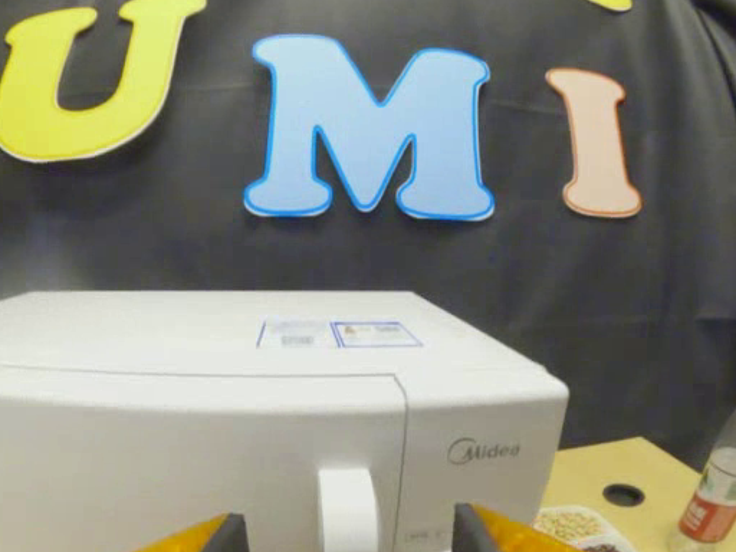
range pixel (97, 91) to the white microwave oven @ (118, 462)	23.1 inches
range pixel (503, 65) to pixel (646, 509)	28.2 inches
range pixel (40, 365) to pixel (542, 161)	26.0 inches
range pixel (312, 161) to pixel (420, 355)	16.7 inches
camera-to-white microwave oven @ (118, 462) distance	6.1 inches
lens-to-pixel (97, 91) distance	20.0 inches
